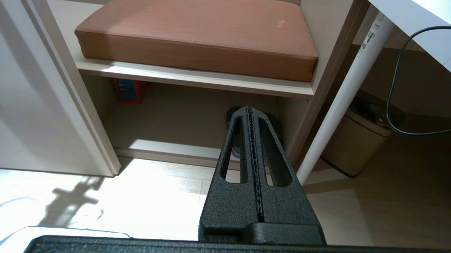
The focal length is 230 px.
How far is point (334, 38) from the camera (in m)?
0.548
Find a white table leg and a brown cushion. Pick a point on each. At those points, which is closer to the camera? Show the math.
White table leg: at (379, 31), depth ≈ 44.0 cm
Brown cushion: at (243, 37), depth ≈ 66.0 cm
Depths: 44.0 < 66.0
Closer to the camera: white table leg
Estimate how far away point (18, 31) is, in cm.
49.1
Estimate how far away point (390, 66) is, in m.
1.054
